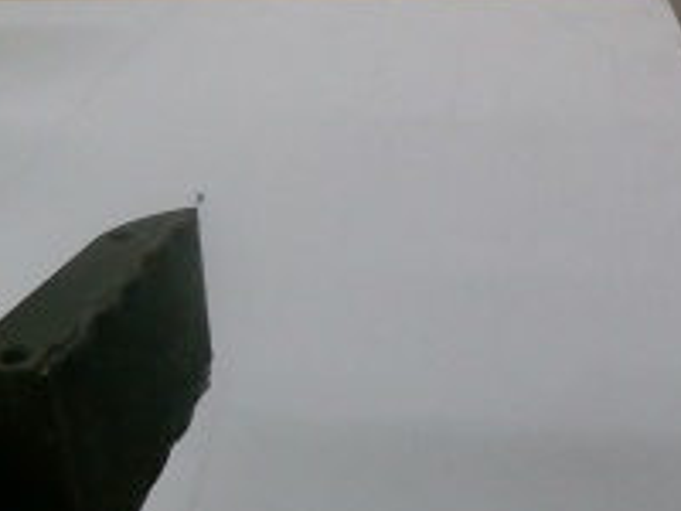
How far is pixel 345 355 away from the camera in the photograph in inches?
7.75

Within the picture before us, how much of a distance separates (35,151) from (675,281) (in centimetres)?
24.1

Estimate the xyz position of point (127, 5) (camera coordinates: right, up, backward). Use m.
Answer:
(-0.119, 0.142, -0.429)

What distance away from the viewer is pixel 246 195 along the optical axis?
10.30 inches

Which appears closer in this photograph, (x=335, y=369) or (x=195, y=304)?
(x=195, y=304)

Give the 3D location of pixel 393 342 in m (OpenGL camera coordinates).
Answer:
(0.015, -0.023, -0.198)

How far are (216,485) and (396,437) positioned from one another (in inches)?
1.63

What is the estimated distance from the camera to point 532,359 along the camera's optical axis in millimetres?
187

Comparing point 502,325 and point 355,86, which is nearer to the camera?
point 502,325

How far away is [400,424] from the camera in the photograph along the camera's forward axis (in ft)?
0.58

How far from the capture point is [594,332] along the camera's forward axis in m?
0.19

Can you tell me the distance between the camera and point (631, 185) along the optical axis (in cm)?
23.6

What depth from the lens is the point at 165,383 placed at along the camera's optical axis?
87 millimetres

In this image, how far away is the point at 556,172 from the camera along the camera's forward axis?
0.814ft

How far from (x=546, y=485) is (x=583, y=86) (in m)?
0.19

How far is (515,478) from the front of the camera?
16.3cm

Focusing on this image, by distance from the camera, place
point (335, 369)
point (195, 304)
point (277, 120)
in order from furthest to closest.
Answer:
point (277, 120), point (335, 369), point (195, 304)

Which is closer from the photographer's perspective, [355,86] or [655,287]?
[655,287]

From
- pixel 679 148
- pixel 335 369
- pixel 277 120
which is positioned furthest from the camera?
pixel 277 120

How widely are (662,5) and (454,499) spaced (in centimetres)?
29.7

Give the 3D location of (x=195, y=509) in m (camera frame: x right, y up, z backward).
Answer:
(-0.030, -0.055, -0.170)

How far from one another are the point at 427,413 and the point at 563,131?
0.450 feet

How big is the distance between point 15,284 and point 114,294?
0.582ft
